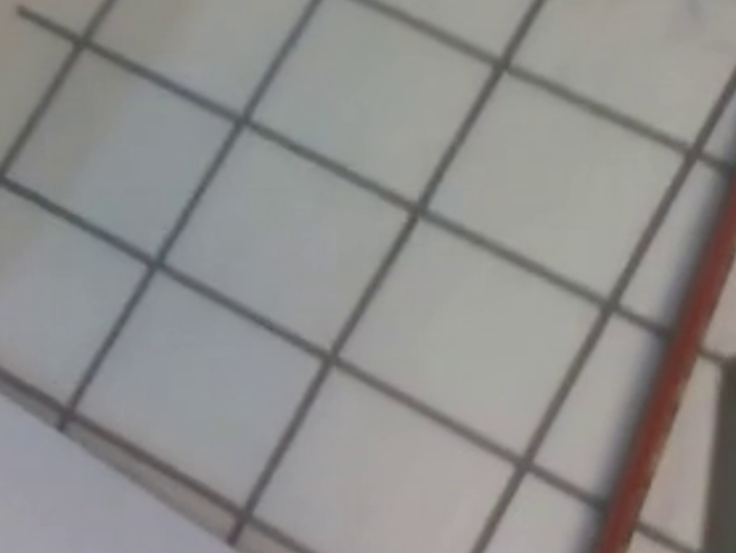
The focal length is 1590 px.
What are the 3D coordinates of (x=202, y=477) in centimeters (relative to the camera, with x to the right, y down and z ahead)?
(-3.7, 4.5, 36.4)

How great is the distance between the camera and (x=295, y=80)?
1.261 ft

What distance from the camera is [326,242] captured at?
0.372m

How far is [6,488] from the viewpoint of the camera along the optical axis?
0.368 metres

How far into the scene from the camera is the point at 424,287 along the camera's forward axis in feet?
1.198

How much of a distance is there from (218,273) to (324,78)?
5.4cm

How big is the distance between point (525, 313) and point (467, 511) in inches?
1.79

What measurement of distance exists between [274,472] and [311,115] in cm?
8.5

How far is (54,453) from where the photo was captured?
0.368 m

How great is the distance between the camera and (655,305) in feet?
1.164

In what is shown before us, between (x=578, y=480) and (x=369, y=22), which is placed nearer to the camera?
(x=578, y=480)

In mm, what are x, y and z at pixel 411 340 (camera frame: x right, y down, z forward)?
(10, 14, 363)

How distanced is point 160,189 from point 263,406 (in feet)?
0.196

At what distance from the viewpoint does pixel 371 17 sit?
0.385m

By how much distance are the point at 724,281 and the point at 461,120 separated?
7.0cm

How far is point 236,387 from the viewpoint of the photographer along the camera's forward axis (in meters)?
0.368

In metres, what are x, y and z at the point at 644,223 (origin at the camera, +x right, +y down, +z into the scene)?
(0.062, -0.012, 0.360)

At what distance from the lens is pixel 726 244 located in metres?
0.352

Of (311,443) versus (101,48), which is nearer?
(311,443)

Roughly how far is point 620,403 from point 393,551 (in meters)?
0.059
